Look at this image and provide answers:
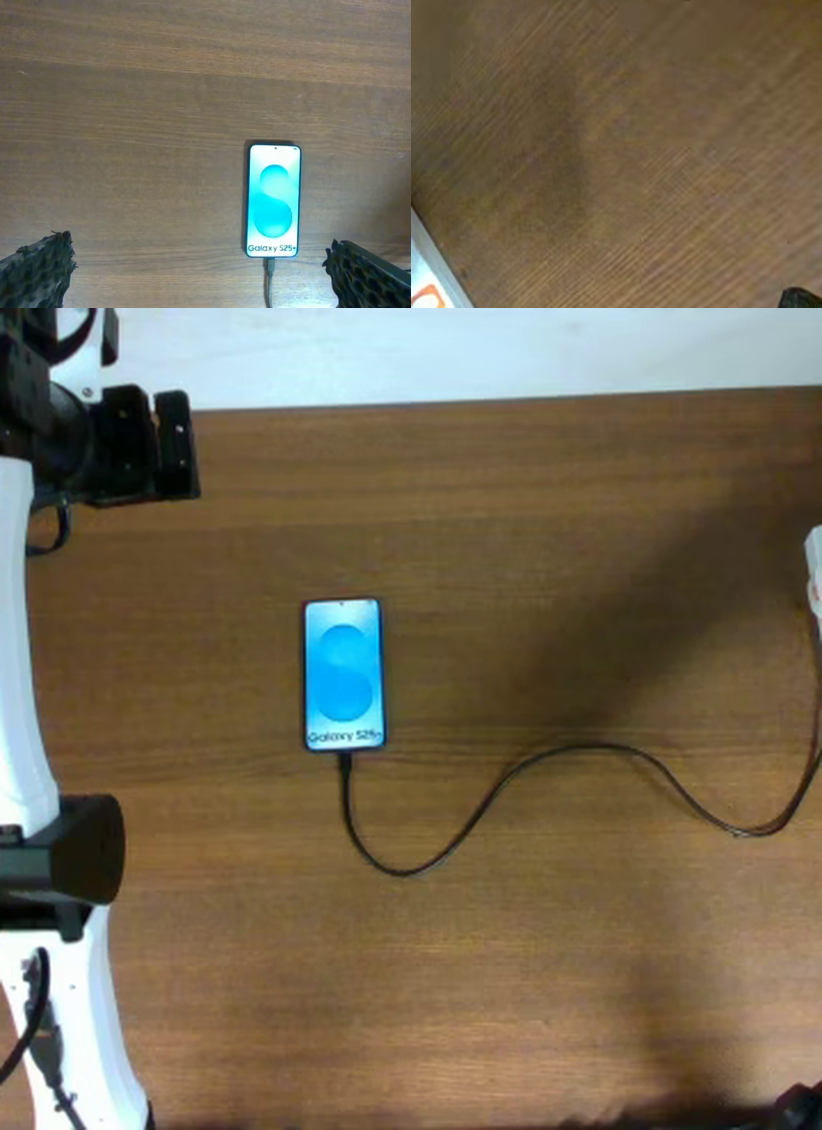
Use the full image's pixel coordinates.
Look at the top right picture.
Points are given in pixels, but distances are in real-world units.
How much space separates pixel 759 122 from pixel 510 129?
13.1cm

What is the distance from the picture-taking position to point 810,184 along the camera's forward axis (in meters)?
0.234

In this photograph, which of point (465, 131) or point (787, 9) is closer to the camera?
point (787, 9)

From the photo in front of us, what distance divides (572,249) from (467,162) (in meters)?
0.081

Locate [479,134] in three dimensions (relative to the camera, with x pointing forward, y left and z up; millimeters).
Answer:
(283, 81, 11)

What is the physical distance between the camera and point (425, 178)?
289 millimetres

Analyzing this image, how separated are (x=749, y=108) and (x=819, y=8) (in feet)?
0.182

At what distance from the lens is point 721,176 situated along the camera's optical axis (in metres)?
0.244

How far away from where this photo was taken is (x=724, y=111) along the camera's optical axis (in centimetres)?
24.7

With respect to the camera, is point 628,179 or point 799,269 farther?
point 628,179

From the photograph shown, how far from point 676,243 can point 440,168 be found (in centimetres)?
14.4

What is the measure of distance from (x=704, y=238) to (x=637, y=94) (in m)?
0.078

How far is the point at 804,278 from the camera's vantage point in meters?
0.231

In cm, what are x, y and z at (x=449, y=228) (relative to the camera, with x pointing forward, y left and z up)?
(28.0, 9.8, -4.4)

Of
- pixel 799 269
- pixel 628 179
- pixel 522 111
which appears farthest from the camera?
pixel 522 111

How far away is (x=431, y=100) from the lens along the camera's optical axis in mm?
295

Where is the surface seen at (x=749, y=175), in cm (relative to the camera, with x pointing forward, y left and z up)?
(24.1, -6.0, -0.9)

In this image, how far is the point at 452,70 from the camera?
0.963ft

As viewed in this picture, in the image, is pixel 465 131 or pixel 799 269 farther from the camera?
pixel 465 131

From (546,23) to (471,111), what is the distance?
69 mm

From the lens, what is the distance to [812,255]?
23.1 centimetres

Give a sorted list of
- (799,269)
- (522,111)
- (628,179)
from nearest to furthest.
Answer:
(799,269) → (628,179) → (522,111)

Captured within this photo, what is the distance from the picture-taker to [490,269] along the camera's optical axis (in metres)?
0.271
